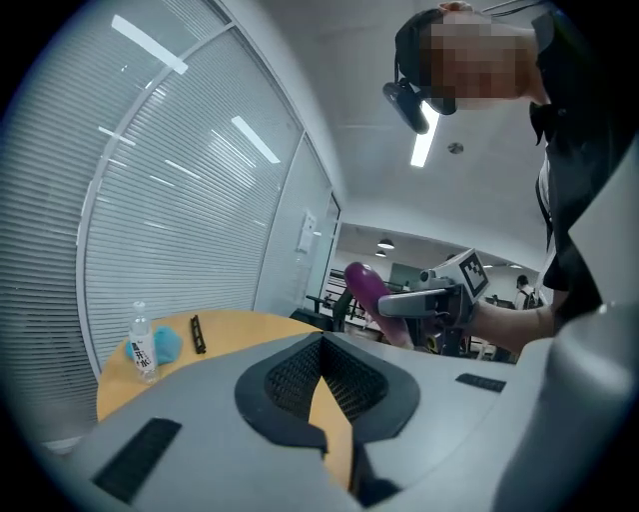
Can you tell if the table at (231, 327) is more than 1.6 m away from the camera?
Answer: no
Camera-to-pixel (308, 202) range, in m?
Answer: 1.69 m
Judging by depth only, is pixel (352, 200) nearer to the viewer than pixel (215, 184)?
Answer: no
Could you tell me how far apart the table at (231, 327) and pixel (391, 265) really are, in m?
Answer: 5.54 m
